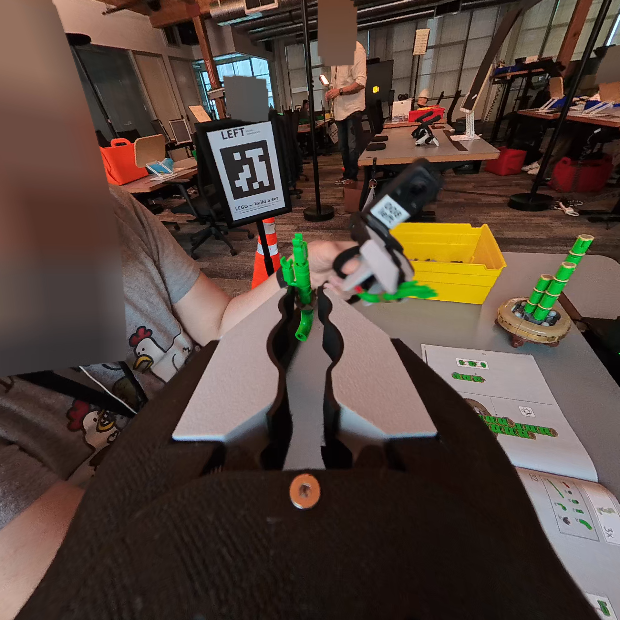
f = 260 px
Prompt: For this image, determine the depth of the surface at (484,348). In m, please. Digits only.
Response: 0.468

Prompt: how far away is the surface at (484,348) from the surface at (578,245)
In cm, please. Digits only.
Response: 20.0

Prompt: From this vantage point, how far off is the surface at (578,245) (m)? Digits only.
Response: 0.373

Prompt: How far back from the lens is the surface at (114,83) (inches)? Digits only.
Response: 196.5

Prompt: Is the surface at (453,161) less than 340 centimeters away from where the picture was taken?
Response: yes

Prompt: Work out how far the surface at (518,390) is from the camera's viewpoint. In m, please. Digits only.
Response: 0.397

